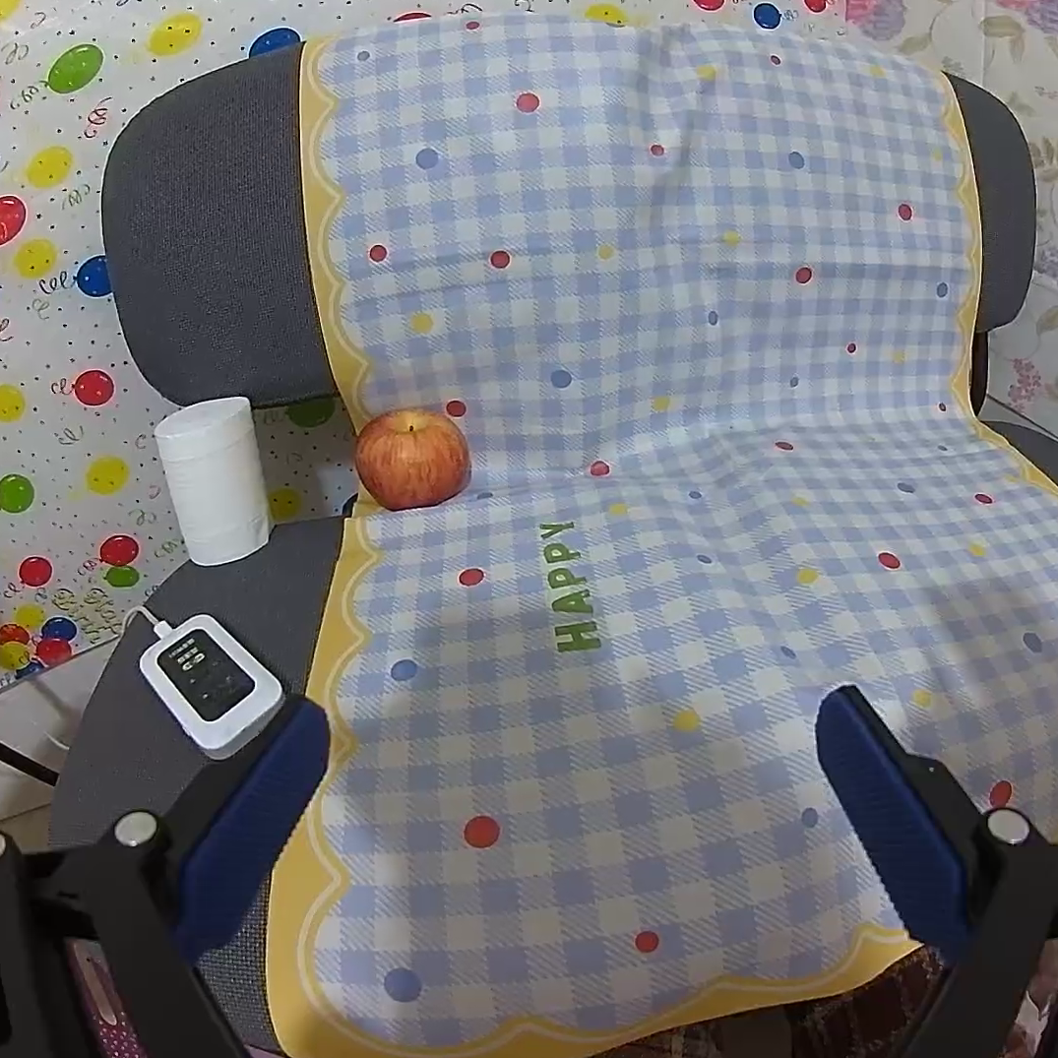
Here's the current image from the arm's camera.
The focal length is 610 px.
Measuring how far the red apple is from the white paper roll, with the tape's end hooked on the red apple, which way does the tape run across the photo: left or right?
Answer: left
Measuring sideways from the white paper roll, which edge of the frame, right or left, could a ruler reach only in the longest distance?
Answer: right
